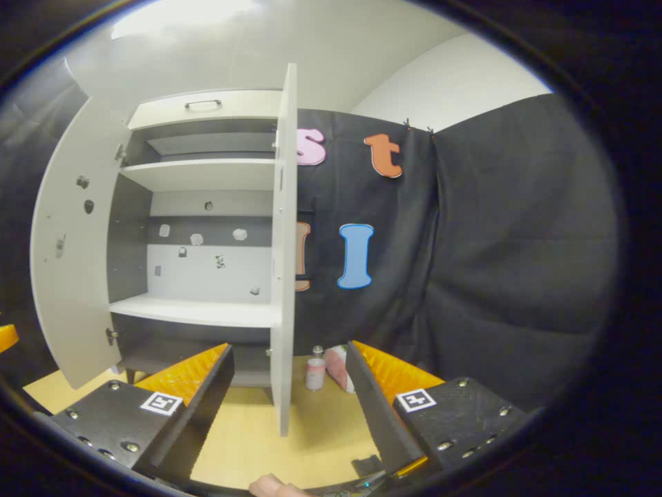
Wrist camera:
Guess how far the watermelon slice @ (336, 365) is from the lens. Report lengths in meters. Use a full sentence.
The watermelon slice @ (336, 365) lies at roughly 0.706 m from the camera.
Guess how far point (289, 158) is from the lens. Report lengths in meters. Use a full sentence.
Point (289, 158) lies at roughly 0.262 m from the camera.
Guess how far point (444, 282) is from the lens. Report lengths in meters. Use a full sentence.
Point (444, 282) lies at roughly 0.958 m from the camera.
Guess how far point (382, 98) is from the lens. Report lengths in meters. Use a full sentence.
Point (382, 98) lies at roughly 1.548 m from the camera.
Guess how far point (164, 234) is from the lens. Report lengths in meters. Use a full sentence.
Point (164, 234) lies at roughly 0.661 m from the camera.
